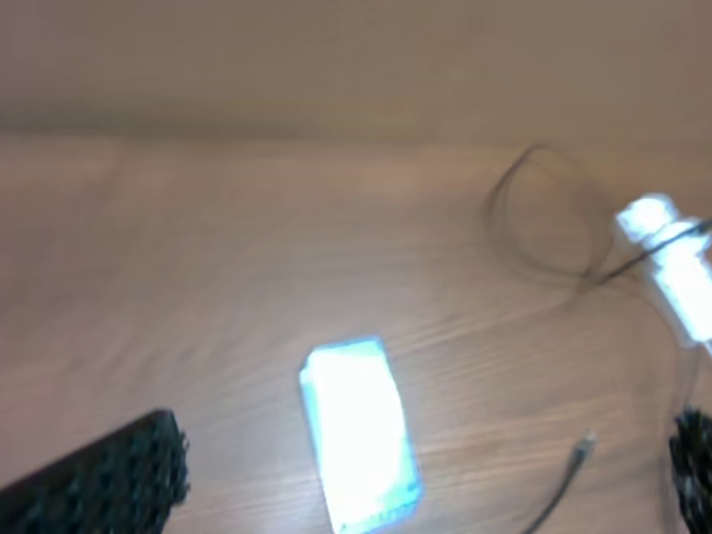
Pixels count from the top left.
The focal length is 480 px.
Relative to the gripper's fingertips, the phone at x=368, y=469 is positioned 4.5 centimeters to the left, 28.8 centimeters down and 24.4 centimeters forward.
